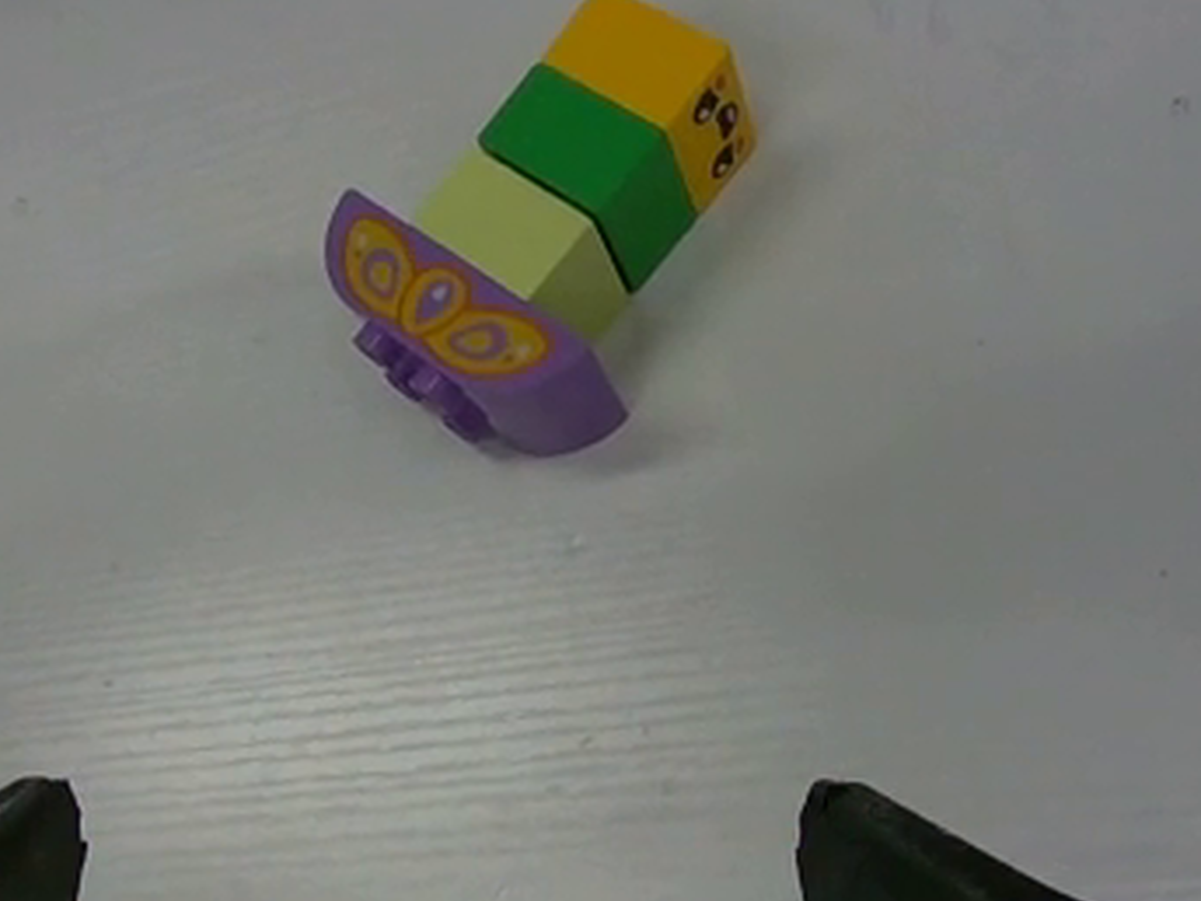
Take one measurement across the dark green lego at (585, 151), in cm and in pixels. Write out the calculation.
True size: about 4.1 cm
Opposite edges: (519, 89), (676, 238)
Apparent size = sqrt((676 - 519)^2 + (238 - 89)^2) = 216 px
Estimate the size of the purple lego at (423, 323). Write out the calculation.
True size: about 6.1 cm
Opposite edges: (329, 261), (598, 438)
Apparent size = sqrt((598 - 329)^2 + (438 - 261)^2) = 322 px
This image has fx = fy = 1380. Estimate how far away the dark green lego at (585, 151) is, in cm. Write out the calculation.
Depth = focal length * true size / apparent size = 1380 * 4.1 / 216 = 26.2 cm
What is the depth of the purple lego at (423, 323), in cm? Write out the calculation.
Depth = focal length * true size / apparent size = 1380 * 6.1 / 322 = 26.1 cm
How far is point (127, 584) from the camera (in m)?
0.297
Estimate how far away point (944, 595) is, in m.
0.237
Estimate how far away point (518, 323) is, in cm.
24.4
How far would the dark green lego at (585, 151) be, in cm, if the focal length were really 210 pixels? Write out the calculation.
Depth = focal length * true size / apparent size = 210 * 4.1 / 216 = 4.0 cm
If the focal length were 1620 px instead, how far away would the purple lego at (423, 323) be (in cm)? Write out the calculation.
Depth = focal length * true size / apparent size = 1620 * 6.1 / 322 = 30.7 cm
